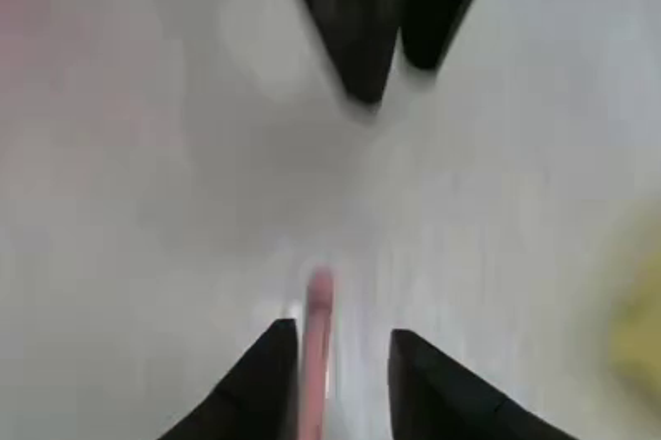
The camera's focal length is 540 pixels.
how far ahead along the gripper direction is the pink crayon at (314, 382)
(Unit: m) 0.103
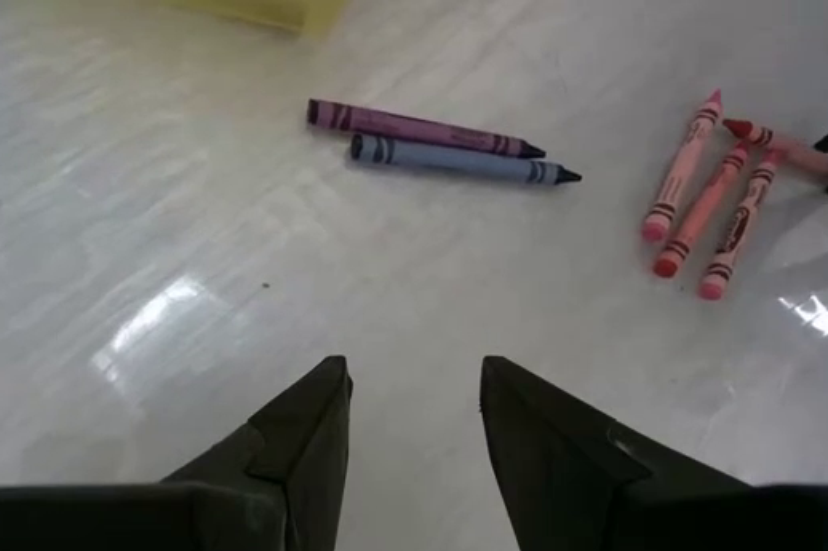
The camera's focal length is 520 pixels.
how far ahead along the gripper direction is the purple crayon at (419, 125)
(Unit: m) 0.096
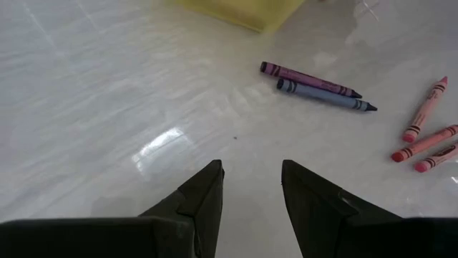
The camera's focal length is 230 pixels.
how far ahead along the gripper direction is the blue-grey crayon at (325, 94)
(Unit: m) 0.090
